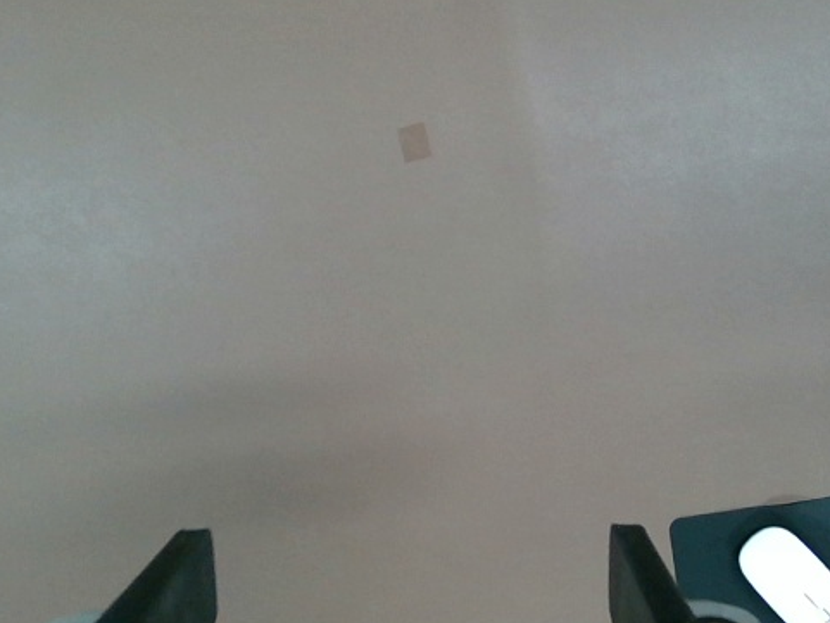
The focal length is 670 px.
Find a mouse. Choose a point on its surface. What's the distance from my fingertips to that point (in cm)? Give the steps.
Where the fingertips would meet: at (415, 539), depth ~ 16.4 cm
Mouse: at (787, 573), depth ~ 56.4 cm
Ahead = object depth - fingertip depth = 56.4 - 16.4 = 40.0 cm
Right of the fingertips ~ 29.1 cm
Down from the fingertips ~ 18.2 cm
Distance = sqrt(ahead**2 + right**2 + down**2) = sqrt(40.0**2 + 29.1**2 + 18.2**2) = 52.7 cm
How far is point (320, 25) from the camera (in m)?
0.561
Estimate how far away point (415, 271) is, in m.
0.574
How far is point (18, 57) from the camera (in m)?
0.566
